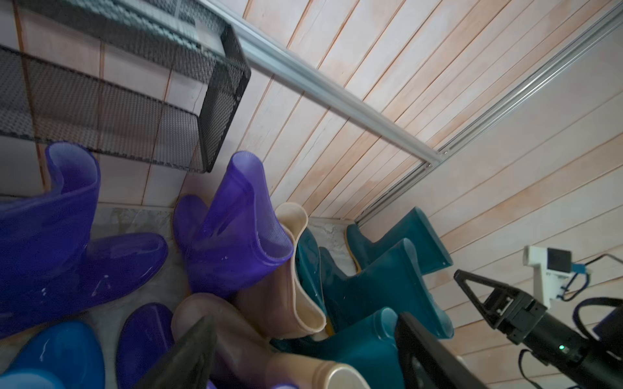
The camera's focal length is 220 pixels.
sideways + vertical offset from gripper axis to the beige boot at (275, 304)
Left 0.039 metres; down 0.155 metres.
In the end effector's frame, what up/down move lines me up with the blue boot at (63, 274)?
Down 0.095 metres.
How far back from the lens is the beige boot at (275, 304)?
Roughly 0.283 metres.
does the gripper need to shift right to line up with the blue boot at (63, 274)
No.
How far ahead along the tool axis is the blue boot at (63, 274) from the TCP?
Roughly 0.121 metres.
